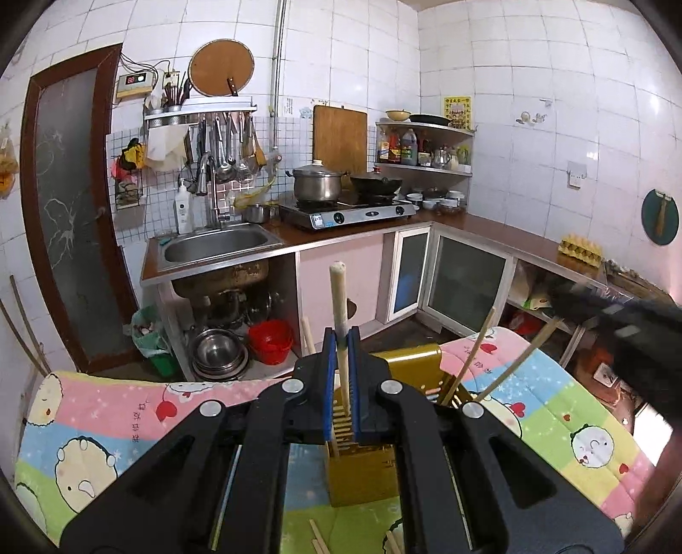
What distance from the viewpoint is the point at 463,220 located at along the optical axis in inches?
63.03

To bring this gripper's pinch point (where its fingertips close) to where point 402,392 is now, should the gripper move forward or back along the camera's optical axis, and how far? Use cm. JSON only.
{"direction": "back", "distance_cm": 5.7}

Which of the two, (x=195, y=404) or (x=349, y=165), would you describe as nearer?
(x=195, y=404)

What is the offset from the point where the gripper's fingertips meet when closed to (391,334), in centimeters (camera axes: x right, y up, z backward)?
(33.4, -38.0, -154.3)

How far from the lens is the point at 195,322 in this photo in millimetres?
1289

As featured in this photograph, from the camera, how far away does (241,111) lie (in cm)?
111.3

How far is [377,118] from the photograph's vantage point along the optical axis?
1.709 m

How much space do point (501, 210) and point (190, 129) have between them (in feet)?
6.644

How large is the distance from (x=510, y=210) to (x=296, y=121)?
1558mm

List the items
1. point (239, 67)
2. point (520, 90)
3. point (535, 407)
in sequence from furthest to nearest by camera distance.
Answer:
point (520, 90), point (239, 67), point (535, 407)

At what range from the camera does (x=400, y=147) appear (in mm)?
1759

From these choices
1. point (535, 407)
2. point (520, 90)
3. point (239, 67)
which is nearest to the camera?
point (535, 407)

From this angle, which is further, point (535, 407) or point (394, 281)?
point (394, 281)

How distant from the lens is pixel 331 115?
147.3 cm

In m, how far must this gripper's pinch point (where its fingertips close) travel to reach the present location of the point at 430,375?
0.161

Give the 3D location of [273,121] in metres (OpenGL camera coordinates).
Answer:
(-0.379, 0.847, -1.285)

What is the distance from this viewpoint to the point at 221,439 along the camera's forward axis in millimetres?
55

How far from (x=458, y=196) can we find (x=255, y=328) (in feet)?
5.327

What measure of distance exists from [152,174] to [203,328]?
0.834 m

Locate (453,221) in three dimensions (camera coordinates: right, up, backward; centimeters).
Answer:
(72.1, 32.1, -156.4)

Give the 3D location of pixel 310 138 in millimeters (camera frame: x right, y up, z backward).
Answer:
(-187, 820, -1472)

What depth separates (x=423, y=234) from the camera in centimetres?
151.1

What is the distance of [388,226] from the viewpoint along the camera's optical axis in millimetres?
1323

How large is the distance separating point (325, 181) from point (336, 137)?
566mm

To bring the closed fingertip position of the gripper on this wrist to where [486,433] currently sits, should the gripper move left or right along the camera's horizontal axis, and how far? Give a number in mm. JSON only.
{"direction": "right", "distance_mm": 39}

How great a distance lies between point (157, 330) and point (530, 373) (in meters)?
1.338
